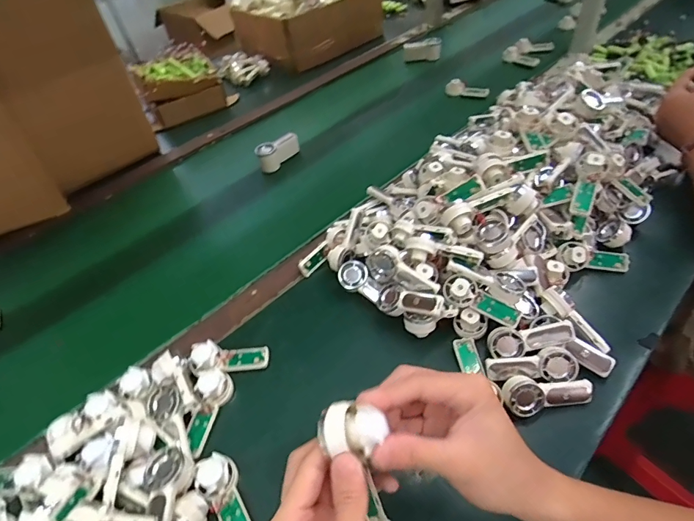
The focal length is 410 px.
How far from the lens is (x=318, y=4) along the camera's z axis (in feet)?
3.404

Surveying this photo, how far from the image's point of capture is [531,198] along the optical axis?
0.519 meters

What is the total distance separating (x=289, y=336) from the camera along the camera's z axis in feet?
1.806

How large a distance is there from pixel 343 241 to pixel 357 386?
200mm

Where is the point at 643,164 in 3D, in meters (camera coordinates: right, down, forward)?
(0.470, -0.153, 0.649)

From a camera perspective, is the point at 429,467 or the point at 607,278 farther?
the point at 607,278

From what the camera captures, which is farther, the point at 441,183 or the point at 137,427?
the point at 441,183

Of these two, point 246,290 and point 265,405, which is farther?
point 246,290

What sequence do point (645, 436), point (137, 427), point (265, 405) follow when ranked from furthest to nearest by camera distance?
point (645, 436) → point (265, 405) → point (137, 427)

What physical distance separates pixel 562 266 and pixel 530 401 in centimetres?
19.8

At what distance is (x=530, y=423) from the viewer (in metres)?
0.427

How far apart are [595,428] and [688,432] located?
0.848m

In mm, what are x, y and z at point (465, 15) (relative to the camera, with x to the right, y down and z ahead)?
(387, -802, 1338)

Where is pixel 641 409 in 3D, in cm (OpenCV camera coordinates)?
(59.9, 30.3, 83.2)

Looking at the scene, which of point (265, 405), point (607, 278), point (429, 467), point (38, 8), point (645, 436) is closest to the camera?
point (429, 467)

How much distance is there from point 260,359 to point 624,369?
42.1 centimetres

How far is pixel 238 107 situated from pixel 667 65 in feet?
3.157

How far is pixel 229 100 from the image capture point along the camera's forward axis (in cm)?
101.9

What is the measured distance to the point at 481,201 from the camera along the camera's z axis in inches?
19.45

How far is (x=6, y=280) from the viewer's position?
2.452 ft

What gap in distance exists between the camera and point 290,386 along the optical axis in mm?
524

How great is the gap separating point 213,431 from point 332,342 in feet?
0.594

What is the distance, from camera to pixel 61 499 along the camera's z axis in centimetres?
38.7
